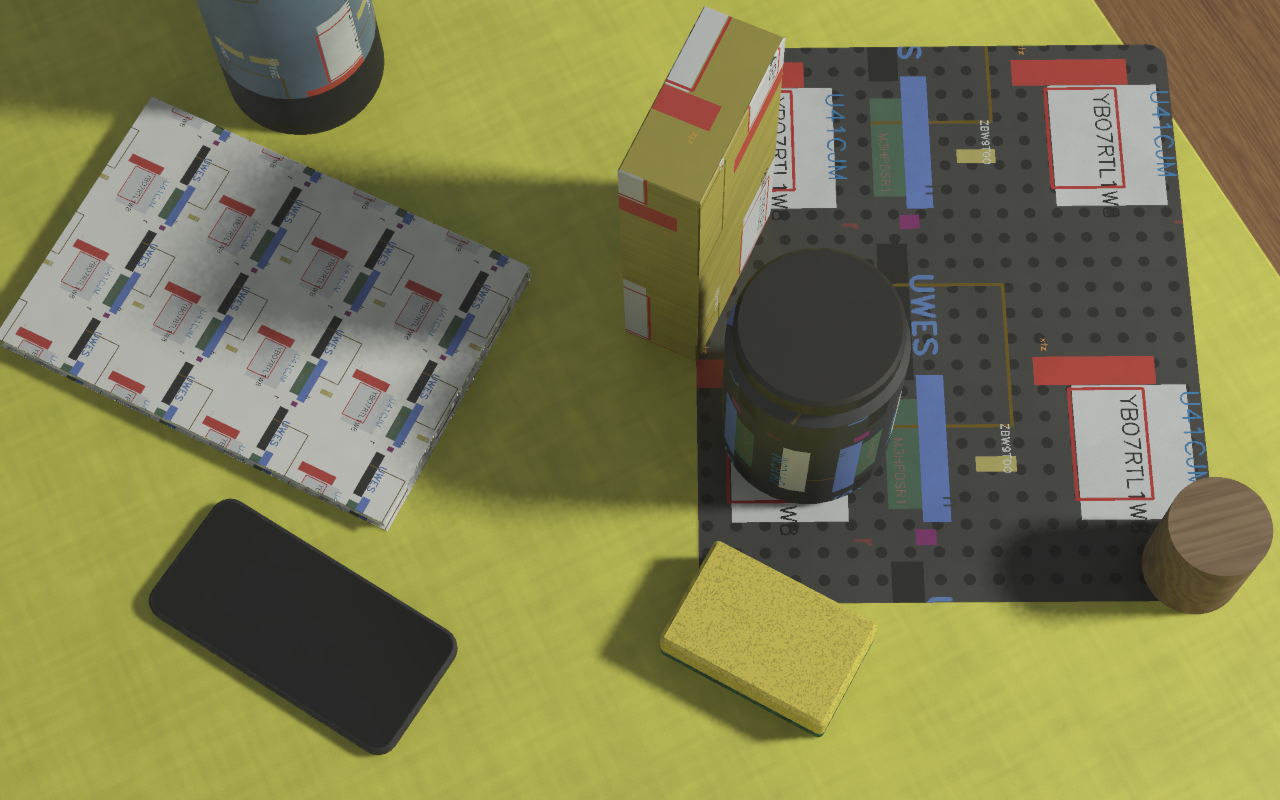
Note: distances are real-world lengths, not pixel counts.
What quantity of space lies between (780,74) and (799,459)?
0.603 ft

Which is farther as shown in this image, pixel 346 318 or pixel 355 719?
pixel 346 318

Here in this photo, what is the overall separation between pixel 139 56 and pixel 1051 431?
0.541 m

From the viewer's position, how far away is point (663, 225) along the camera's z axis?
1036 millimetres

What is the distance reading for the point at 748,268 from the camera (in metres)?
1.189

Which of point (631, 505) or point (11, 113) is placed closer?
point (631, 505)

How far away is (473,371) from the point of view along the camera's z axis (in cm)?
116.8

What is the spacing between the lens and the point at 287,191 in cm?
119.6

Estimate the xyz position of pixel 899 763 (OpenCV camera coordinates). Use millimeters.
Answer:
(127, 177, 1089)

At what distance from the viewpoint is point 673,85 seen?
3.349ft

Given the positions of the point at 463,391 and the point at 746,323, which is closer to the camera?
the point at 746,323

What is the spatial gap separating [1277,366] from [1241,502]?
0.125m

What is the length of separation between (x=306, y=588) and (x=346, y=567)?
0.074 feet

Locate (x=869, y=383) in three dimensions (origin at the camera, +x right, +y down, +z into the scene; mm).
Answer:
(105, -8, 1019)

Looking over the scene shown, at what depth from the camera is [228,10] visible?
111.0cm

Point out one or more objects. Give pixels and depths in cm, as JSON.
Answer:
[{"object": "phone", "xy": [304, 626], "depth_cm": 111.1}, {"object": "cylinder", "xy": [1207, 545], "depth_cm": 106.0}]

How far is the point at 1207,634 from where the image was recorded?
3.645 ft

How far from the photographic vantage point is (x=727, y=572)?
1.099 meters
